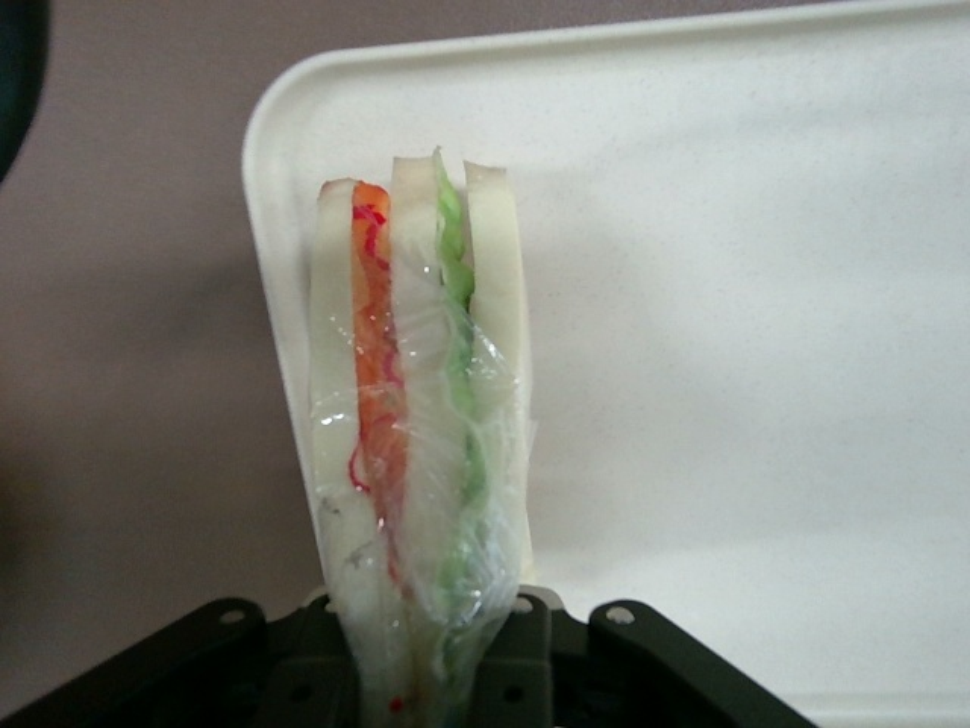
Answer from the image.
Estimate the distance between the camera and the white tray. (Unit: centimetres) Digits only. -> 18.2
